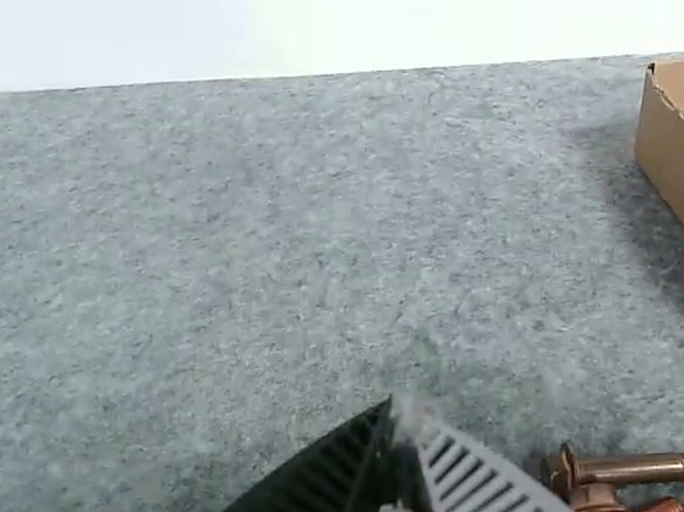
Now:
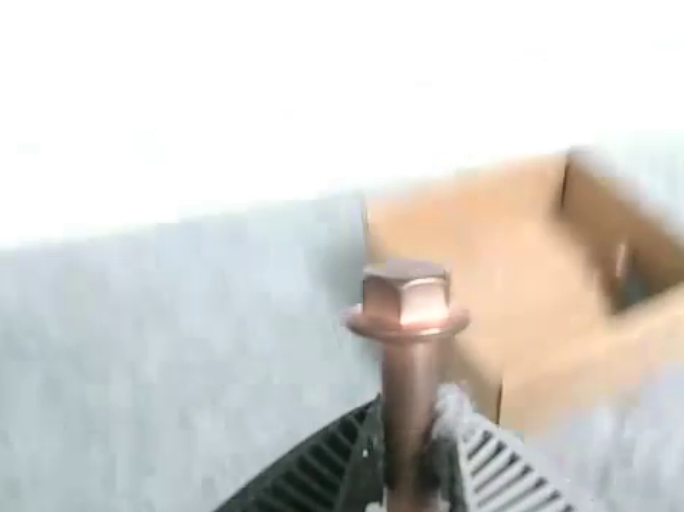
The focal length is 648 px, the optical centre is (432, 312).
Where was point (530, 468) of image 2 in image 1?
on the gripper
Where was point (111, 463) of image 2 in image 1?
[321, 289]
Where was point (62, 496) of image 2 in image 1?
[269, 310]
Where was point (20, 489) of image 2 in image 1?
[230, 295]
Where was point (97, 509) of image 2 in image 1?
[301, 330]
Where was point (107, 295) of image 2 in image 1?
[338, 128]
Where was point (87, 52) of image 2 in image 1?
out of view
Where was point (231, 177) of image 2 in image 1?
[483, 22]
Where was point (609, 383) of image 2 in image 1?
out of view
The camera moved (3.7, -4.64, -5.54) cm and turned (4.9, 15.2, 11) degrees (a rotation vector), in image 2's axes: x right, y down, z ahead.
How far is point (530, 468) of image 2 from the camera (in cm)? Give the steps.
In image 1: it moves with the camera, so can't triangulate
Depth ~ 10.7 cm
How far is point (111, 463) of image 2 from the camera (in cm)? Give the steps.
In image 1: (321, 289)
Lens distortion: small
Without the rotation = (321, 289) rotated by (-4.9, -15.2, -11) degrees = (134, 386)
Shift in y = 386 - 463 = -77 px
Pixels from centre = 386 - 312 = 74 px
Depth = (focal length * move down - pixels from centre * move ahead) / shift = (648 * (-4.64) - 74 * (-5.54)) / (-77) = (-3006.72 - (-409.96)) / (-77) = -2596.76 / (-77) = 33.7 cm
